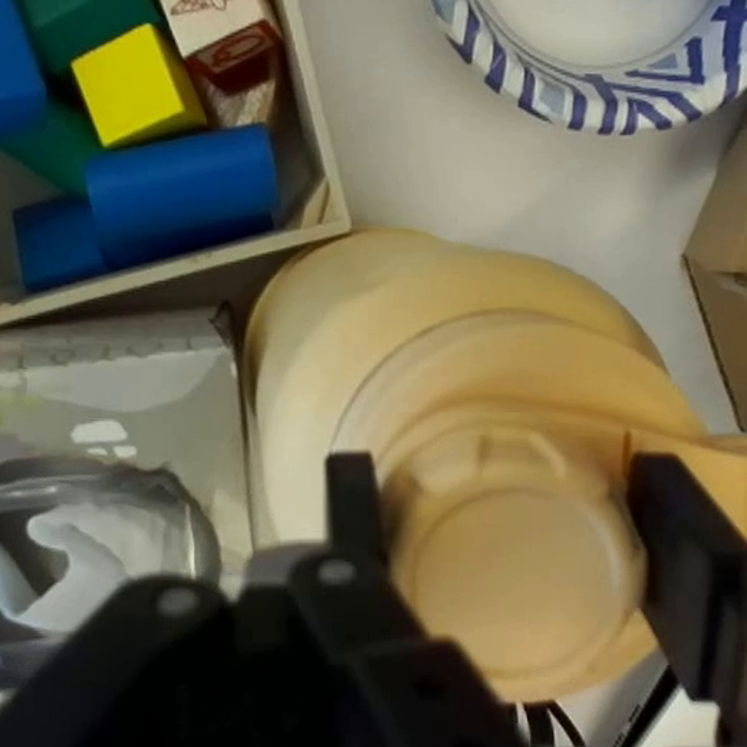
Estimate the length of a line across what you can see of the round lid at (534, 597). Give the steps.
True span ≈ 4.4 cm
Edge pixels: (453, 433), (579, 686)
Span in the image = √((579 - 453)² + (686 - 433)²) = 283 px
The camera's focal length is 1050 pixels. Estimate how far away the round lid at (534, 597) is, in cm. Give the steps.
Distance = focal length × true span / span in the image = 1050 × 4.4 / 283 = 16.3 cm
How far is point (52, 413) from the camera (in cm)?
28.0
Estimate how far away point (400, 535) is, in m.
0.163
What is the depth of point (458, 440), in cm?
16.6
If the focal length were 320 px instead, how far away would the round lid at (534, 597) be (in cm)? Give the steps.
Distance = focal length × true span / span in the image = 320 × 4.4 / 283 = 5.0 cm
